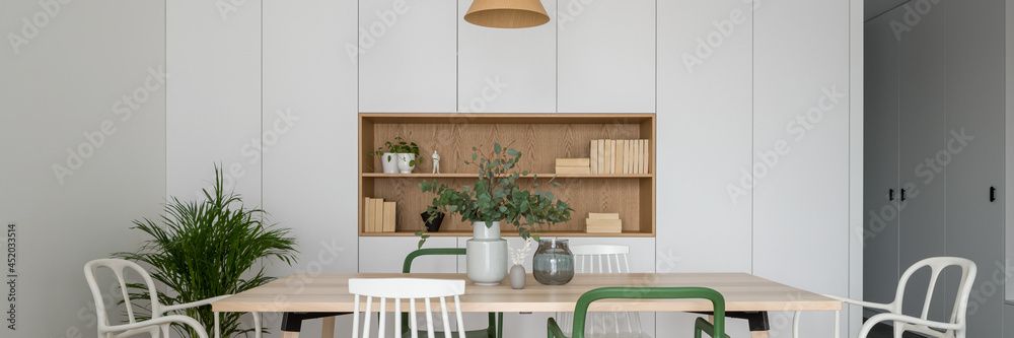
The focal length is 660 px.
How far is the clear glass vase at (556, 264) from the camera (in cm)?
254.1
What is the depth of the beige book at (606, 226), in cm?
410.9
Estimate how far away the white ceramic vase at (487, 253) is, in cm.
253.9
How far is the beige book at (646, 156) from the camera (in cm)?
409.8
